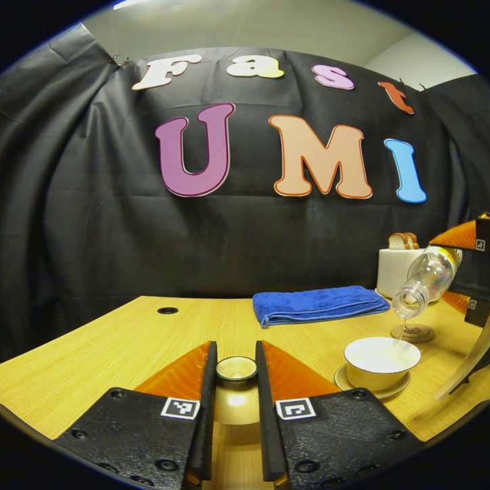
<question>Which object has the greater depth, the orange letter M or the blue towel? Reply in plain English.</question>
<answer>The orange letter M is further.</answer>
